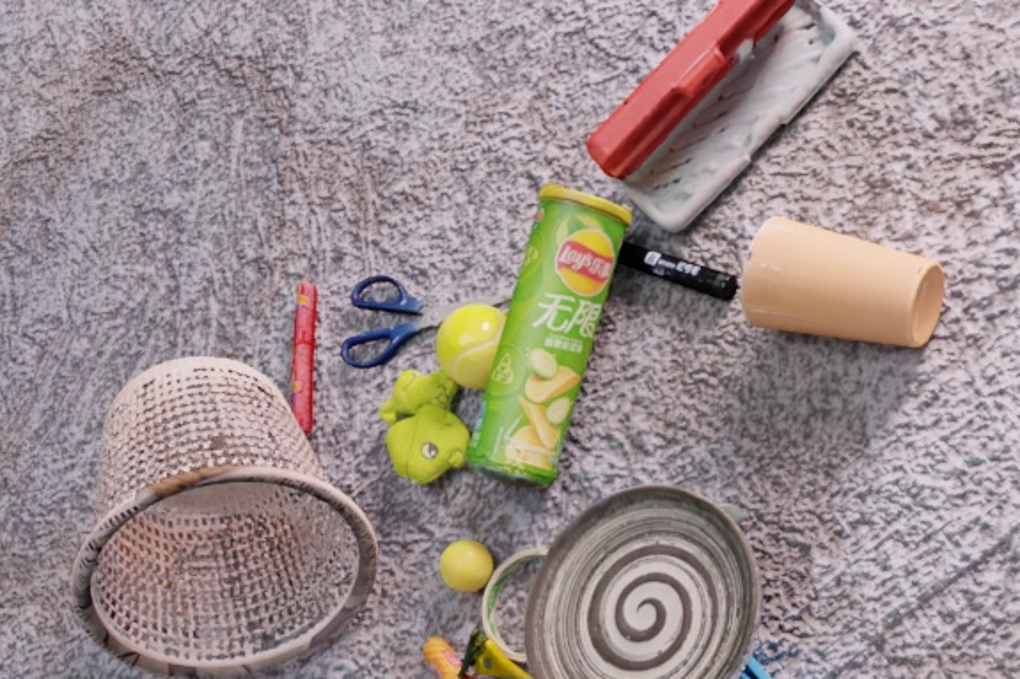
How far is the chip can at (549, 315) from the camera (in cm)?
121.2
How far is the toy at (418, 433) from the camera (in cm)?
129.4
